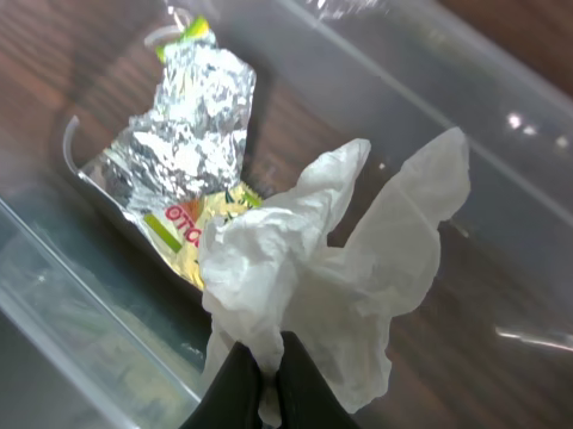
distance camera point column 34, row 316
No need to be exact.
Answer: 20cm
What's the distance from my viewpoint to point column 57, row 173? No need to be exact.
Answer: 21cm
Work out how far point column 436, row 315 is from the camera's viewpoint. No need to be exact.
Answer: 19cm
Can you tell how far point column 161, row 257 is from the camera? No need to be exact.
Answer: 20cm
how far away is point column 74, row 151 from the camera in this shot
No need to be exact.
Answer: 21cm
